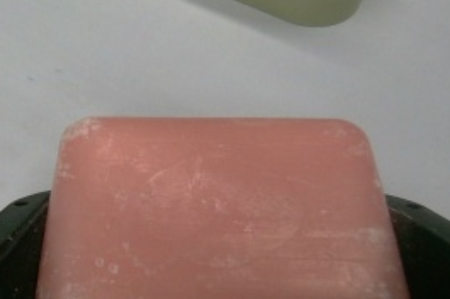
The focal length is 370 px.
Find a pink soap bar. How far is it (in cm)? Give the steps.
Position in the image: (221, 245)
Endpoints: (46, 232), (393, 232)
Span in the image = 393 - 46 = 347 px
Real span: about 6.9 cm
Depth = focal length * real span / span in the image = 370 * 6.9 / 347 = 7.4 cm
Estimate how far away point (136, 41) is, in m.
0.140
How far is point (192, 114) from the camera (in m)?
0.126
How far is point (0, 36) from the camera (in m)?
0.142
